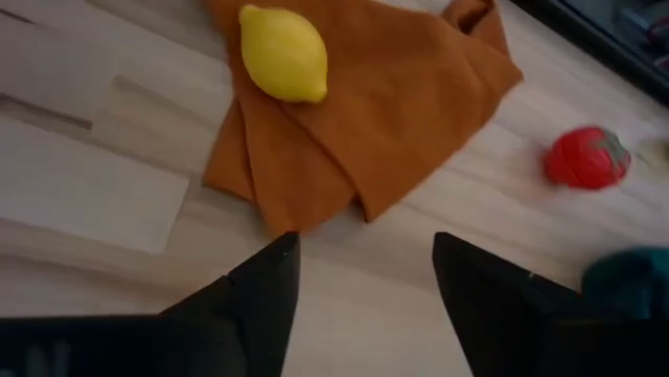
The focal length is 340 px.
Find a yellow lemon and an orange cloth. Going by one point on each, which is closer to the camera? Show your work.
Yellow lemon: at (283, 52), depth: about 17.0 cm
Orange cloth: at (376, 105), depth: about 19.9 cm
Depths: 17.0 < 19.9
Closer to the camera: yellow lemon
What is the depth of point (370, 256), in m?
0.215
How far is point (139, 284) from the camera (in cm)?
16.4
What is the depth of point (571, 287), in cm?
28.4
